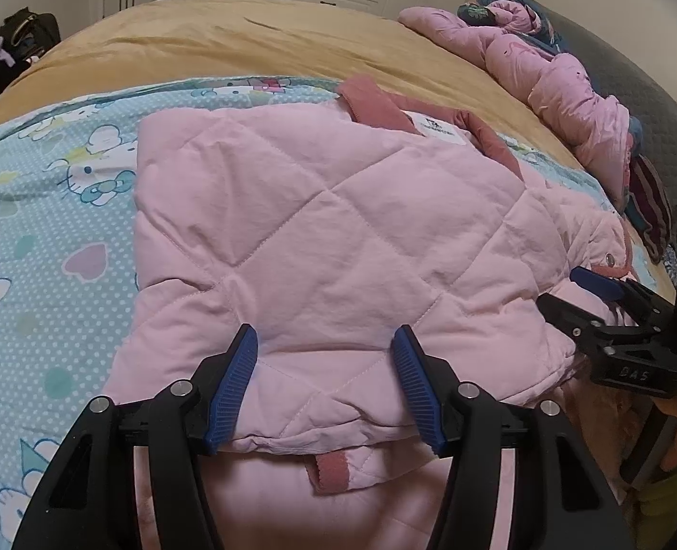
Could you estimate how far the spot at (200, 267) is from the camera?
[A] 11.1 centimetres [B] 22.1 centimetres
A
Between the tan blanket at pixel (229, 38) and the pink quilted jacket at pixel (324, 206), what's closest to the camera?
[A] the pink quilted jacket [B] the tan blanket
A
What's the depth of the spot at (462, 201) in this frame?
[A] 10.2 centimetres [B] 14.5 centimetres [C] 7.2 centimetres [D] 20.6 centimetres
B
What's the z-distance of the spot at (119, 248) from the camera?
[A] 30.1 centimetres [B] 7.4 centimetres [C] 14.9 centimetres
C
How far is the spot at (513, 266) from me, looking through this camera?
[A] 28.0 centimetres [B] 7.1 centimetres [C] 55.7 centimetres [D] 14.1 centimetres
D
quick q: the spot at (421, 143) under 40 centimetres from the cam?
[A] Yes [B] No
A
